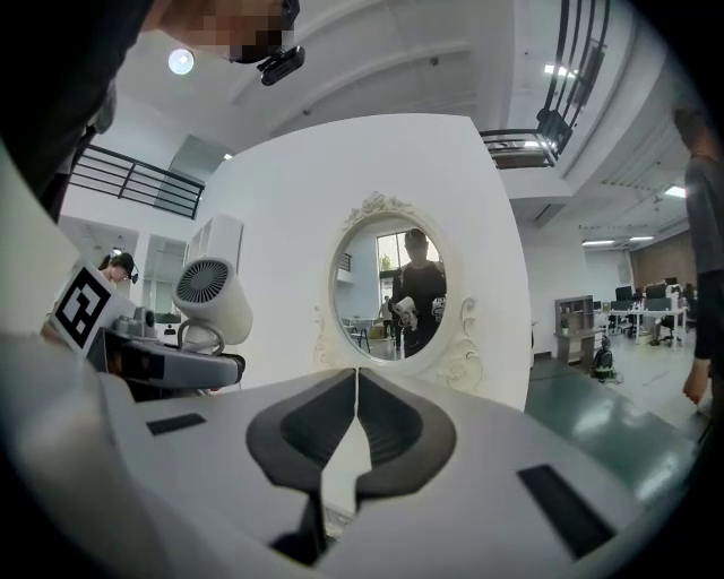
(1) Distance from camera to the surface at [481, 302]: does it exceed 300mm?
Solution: yes
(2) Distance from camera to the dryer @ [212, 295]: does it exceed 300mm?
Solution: no
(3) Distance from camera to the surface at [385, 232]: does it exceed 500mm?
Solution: yes
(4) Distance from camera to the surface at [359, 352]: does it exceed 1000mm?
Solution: no
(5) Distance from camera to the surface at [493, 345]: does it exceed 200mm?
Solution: yes
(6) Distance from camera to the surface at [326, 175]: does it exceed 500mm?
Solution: yes
